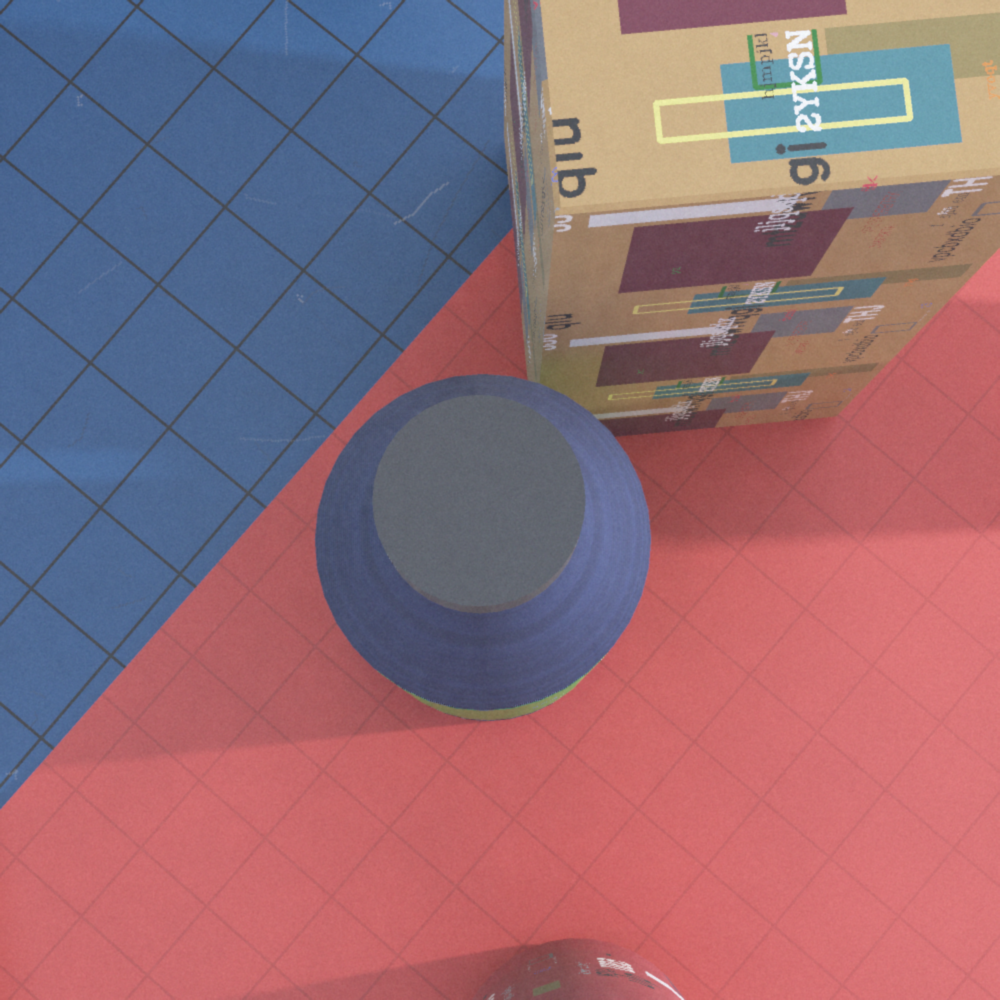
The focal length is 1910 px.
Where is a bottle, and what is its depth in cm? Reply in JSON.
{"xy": [483, 544], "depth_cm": 26.8}
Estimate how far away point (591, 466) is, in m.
0.301
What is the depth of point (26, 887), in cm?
41.8
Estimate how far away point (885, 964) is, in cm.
41.6
